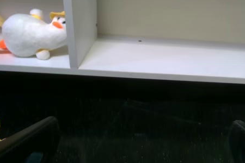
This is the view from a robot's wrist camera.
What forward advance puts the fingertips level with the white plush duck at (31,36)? Looking down the gripper's axis, the fingertips are behind the white plush duck at (31,36) by 22.4 centimeters.
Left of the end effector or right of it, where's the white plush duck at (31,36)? Aligning the TCP with the white plush duck at (31,36) requires a shift to the left.
